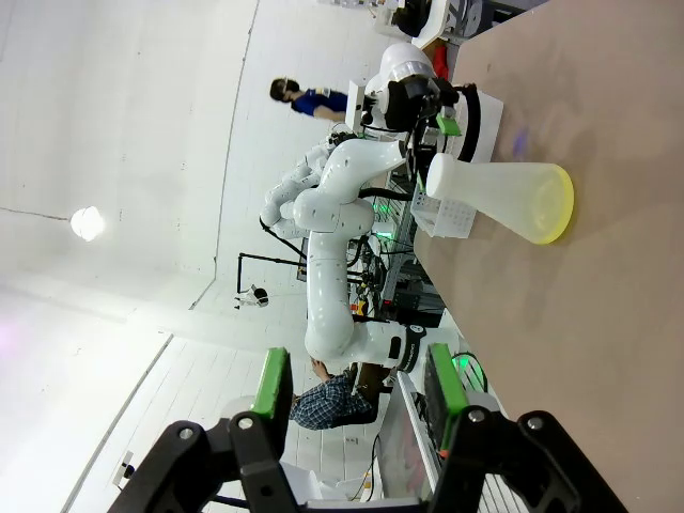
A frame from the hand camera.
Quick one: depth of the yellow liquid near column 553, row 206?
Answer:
1.3 ft
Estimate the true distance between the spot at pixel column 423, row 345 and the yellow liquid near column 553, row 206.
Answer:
2.0 ft
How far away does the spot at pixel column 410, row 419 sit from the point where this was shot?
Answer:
3.4 ft
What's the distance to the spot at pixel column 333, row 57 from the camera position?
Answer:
12.6 ft
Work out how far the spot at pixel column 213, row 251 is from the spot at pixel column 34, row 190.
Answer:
9.3 ft
